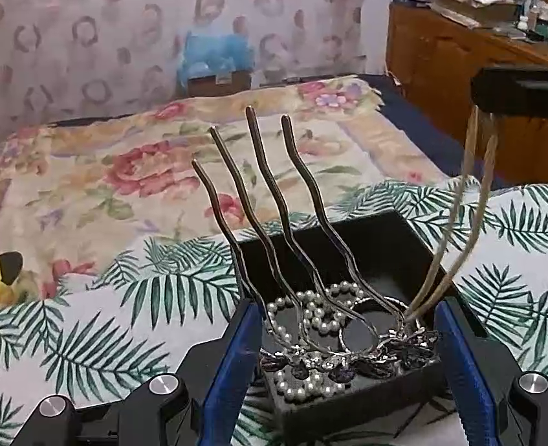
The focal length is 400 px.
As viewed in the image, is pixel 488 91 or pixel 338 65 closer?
pixel 488 91

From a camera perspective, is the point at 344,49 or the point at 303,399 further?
the point at 344,49

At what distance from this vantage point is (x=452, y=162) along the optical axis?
99.0 cm

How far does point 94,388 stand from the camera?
248 millimetres

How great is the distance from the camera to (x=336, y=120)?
1213 millimetres

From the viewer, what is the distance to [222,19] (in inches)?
70.77

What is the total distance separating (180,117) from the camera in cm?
124.9

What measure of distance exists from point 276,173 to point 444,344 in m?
0.89

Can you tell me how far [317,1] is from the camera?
1.81 m

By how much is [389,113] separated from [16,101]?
1.82 meters

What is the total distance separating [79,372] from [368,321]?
218 mm

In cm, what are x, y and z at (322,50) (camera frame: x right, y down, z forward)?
(23.3, -91.7, 196.9)

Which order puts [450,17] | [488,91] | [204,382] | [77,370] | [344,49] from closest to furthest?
[204,382]
[488,91]
[77,370]
[450,17]
[344,49]

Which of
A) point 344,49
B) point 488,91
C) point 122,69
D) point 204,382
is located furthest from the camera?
point 344,49

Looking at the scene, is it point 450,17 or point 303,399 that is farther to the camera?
point 450,17

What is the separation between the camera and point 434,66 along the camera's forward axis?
173.6 centimetres

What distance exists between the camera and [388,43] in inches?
81.35

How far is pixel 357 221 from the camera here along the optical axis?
285 mm

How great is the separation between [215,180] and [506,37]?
1.29 meters

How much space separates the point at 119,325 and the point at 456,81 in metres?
1.78

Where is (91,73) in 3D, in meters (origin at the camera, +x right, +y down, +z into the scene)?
(-0.945, -0.718, 1.750)

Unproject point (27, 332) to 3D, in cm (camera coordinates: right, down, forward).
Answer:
(-21.4, 9.2, 28.3)

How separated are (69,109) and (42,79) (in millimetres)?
221
